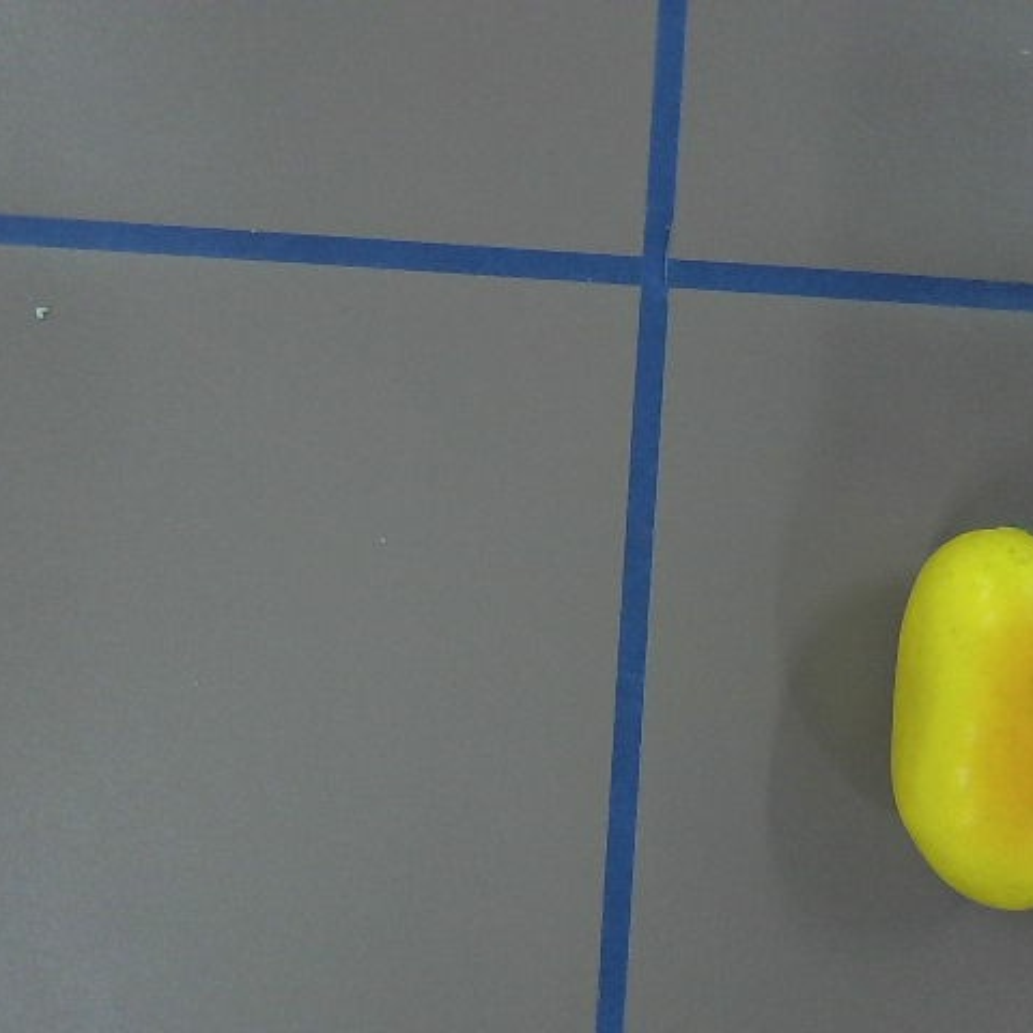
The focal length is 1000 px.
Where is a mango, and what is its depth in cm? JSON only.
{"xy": [1001, 717], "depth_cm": 29.3}
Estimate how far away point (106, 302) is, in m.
0.340
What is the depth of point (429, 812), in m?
0.349
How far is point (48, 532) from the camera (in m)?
0.343
